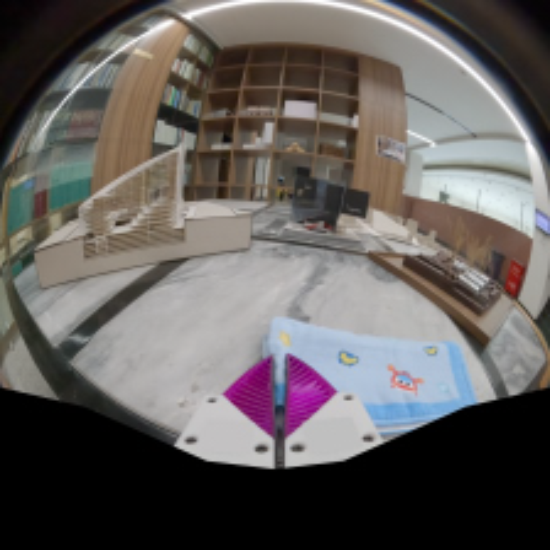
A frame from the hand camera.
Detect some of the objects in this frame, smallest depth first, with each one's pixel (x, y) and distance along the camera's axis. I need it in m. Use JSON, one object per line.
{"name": "light blue towel", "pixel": [403, 386], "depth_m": 0.167}
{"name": "white architectural model", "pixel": [141, 217], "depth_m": 0.359}
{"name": "black computer monitor", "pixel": [354, 202], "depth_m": 0.681}
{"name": "black computer monitor", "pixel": [313, 200], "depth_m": 0.846}
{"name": "white storage box", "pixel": [295, 109], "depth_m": 2.291}
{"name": "book", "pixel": [268, 128], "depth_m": 2.358}

